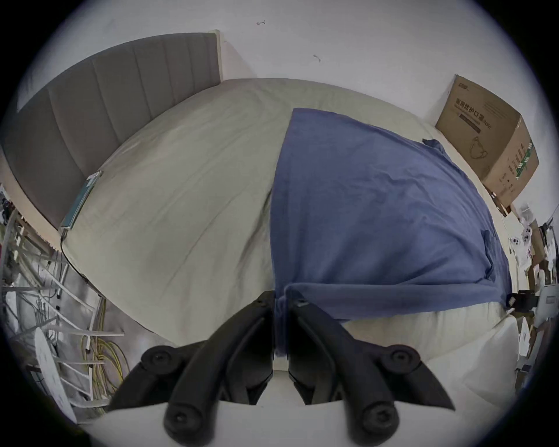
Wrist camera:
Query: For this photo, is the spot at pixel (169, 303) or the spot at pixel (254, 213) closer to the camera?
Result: The spot at pixel (169, 303).
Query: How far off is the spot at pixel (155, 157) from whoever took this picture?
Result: 25.5 cm.
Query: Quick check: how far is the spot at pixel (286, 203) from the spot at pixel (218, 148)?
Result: 17.2 cm.
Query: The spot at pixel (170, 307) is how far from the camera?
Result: 12.1 cm.
